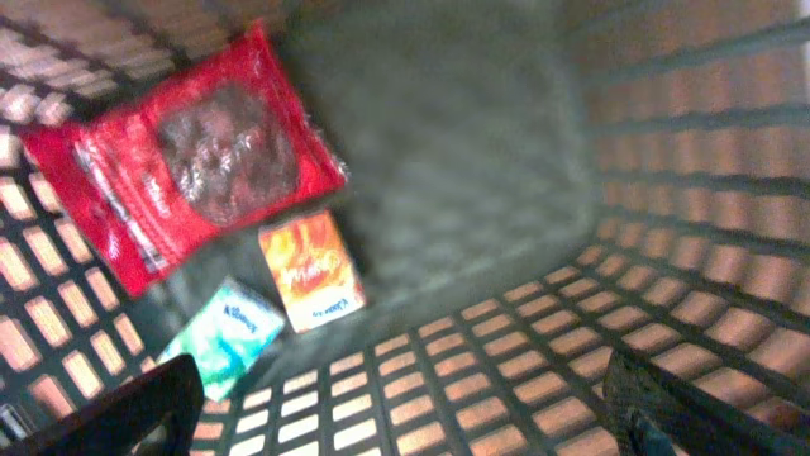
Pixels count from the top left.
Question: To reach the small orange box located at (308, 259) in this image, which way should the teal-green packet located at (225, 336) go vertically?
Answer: up

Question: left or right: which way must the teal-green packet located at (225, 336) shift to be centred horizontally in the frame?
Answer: right

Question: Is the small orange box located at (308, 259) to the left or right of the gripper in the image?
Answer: left

